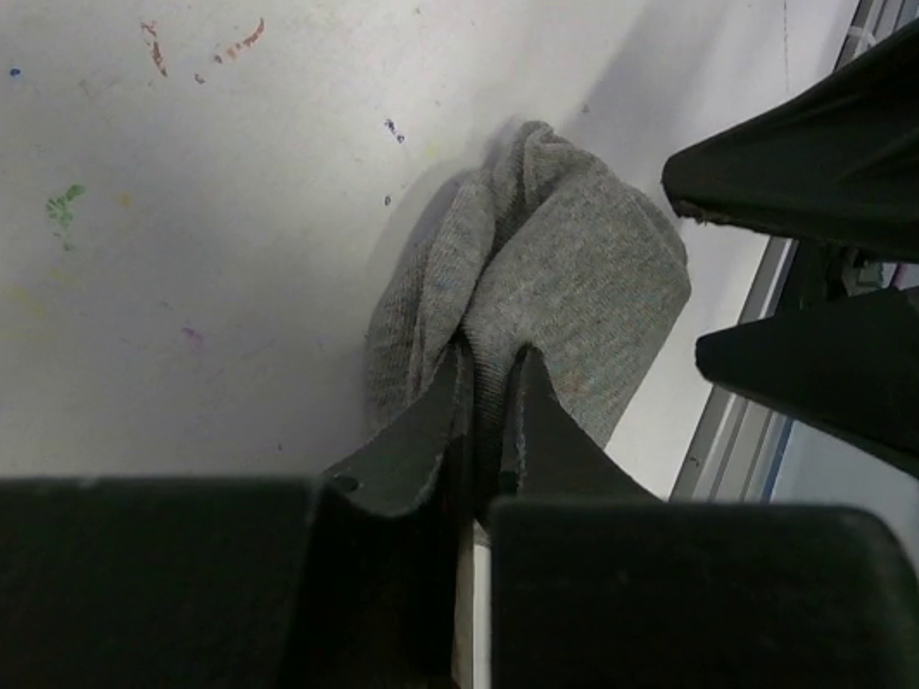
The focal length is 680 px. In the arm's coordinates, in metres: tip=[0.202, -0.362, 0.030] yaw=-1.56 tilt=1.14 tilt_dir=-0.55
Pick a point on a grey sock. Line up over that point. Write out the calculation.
Grey sock: at (557, 266)
Going straight down, the gripper lands at: (429, 350)
Offset right in the picture ≈ 0.006 m
Offset up in the picture ≈ 0.021 m
Picture right, in the arm's axes = (cos(yaw), sin(yaw)) = (cos(-1.56), sin(-1.56)) = (0.011, -1.000)
Picture up, in the arm's axes = (-sin(yaw), cos(yaw)) = (1.000, 0.011)
Move = offset right × picture right + offset up × picture up = 0.006 × (0.011, -1.000) + 0.021 × (1.000, 0.011) = (0.021, -0.006) m
Goal = tip + move = (0.202, -0.362) + (0.021, -0.006) = (0.223, -0.368) m
Distance to move = √(0.021² + (-0.006)²) = 0.022 m
Lined up already (within 0.02 m)? 0.022 ≥ 0.02, so no
